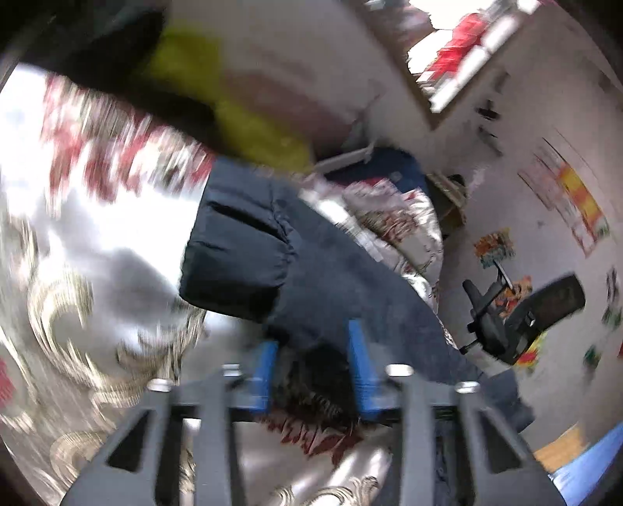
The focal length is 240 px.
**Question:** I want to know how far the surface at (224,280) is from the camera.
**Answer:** 100 millimetres

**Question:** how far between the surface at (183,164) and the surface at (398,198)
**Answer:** 470 millimetres

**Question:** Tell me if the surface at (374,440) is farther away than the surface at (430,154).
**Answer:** no

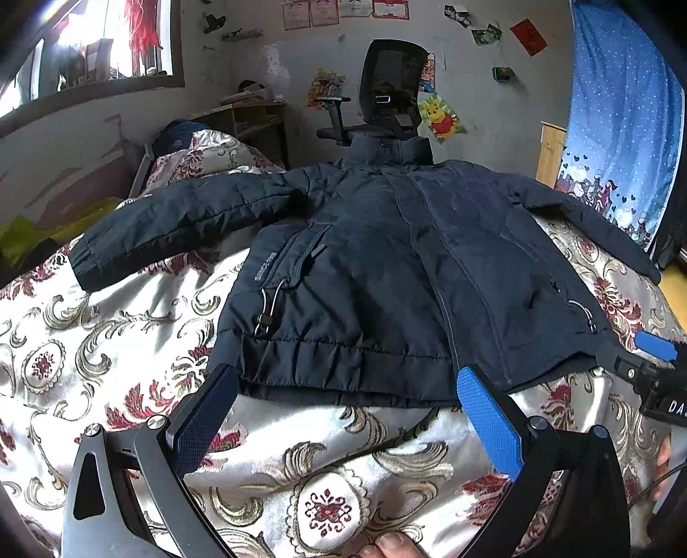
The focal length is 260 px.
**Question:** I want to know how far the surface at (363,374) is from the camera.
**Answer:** 201 millimetres

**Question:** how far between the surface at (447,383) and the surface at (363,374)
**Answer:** 82 millimetres

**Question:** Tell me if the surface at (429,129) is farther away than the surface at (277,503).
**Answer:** yes

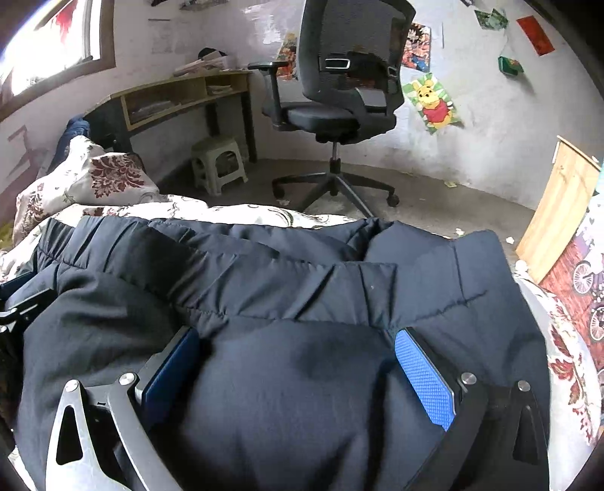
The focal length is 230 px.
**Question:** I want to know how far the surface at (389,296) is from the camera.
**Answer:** 133 millimetres

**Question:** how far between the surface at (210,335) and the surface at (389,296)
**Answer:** 107 millimetres

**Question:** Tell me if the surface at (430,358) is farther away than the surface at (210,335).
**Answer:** no

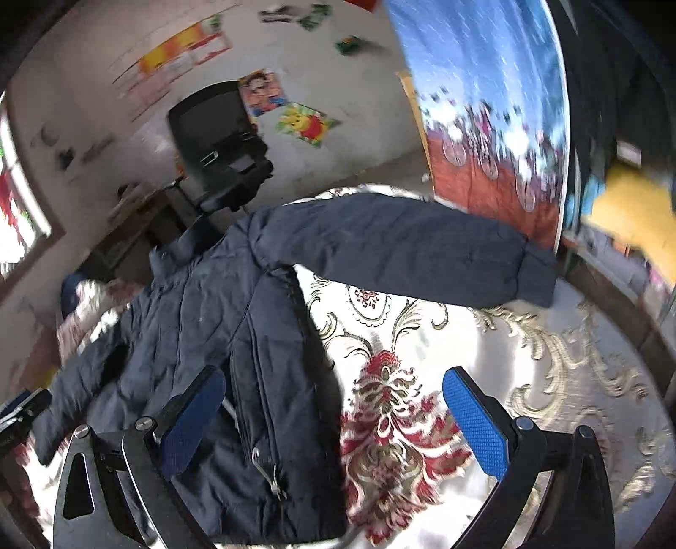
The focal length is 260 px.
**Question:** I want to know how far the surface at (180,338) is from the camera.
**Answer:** 393 millimetres

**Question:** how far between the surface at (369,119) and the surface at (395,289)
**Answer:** 2046 millimetres

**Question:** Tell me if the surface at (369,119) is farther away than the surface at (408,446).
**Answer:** yes

